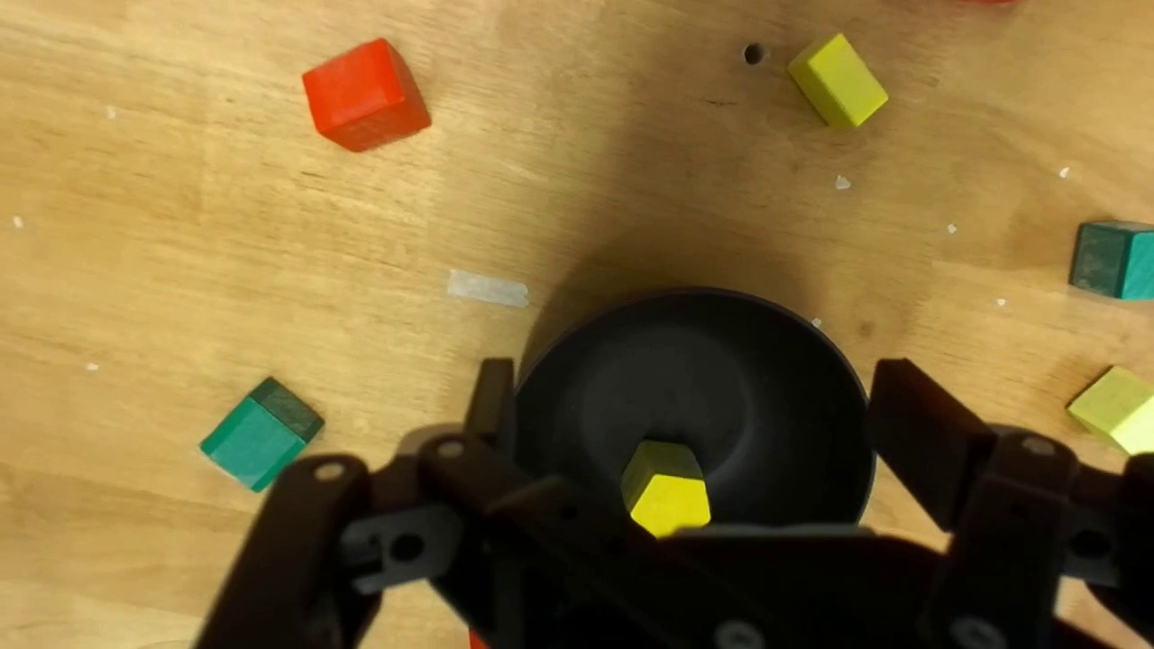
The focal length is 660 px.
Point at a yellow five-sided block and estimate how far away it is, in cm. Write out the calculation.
Pixel: (669, 503)
Edge pixels: (623, 497), (702, 475)
Apparent size = sqrt((702 - 623)**2 + (497 - 475)**2) = 82 px
Actual size ~ 4.3 cm
Distance from the camera = focal length * actual size / apparent size = 660 * 4.3 / 82 = 34.6 cm
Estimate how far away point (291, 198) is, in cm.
32.1
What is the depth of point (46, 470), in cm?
35.7
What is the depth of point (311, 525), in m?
0.09
